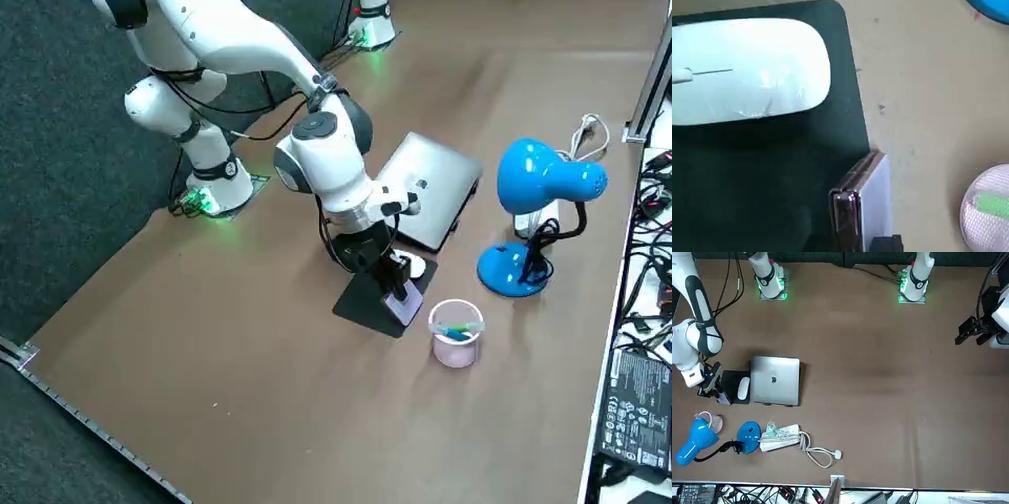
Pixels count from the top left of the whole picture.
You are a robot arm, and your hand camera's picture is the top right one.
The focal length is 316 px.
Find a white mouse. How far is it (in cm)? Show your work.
Location: (734, 70)
Endpoints: (727, 20), (737, 119)
Apparent span = sqrt((737 - 727)**2 + (119 - 20)**2) = 100 px
Real span ~ 5.6 cm
Distance from the camera = focal length * real span / apparent span = 316 * 5.6 / 100 = 17.7 cm
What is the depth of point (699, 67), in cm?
17.7
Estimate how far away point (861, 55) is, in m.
0.219
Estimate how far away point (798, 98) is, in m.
0.192
